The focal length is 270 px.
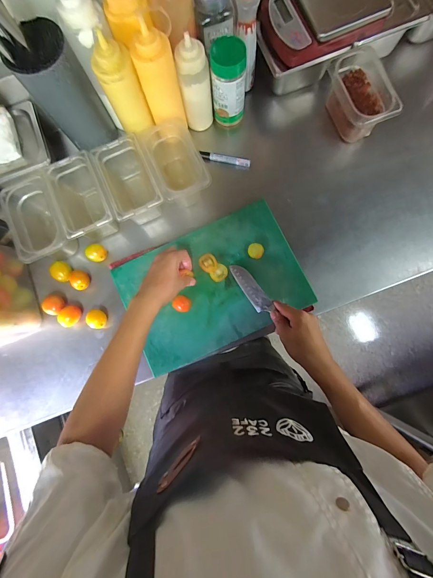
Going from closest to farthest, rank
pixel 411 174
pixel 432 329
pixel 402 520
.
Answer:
pixel 402 520
pixel 411 174
pixel 432 329

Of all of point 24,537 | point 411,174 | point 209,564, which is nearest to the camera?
point 209,564

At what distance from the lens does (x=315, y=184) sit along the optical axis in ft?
2.079

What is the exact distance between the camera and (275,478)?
0.817ft

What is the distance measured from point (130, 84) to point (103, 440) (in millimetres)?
599

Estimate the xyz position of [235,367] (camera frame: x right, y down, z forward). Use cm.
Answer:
(4.7, 18.9, 65.1)

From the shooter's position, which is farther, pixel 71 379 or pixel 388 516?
pixel 71 379

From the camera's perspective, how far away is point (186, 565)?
197 mm

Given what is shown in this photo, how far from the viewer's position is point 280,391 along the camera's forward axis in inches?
18.04

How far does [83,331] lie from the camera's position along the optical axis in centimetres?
61.0

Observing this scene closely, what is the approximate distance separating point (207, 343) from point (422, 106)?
91.6 centimetres

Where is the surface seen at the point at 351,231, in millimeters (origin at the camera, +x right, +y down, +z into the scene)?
(308, -132, 611)

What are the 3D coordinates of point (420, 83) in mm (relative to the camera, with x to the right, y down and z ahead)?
(575, -579, 756)

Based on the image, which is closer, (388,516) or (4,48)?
(388,516)

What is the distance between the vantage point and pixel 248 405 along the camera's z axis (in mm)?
389

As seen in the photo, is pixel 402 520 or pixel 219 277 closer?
pixel 402 520

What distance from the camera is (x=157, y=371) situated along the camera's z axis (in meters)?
0.579

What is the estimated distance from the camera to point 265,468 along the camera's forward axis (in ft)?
0.871

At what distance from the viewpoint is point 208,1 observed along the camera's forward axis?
0.487 meters

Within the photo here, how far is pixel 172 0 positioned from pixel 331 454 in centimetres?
72.0

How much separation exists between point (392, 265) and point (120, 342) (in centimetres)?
60.2

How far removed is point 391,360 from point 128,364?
1.501 meters

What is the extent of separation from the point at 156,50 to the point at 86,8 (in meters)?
0.119
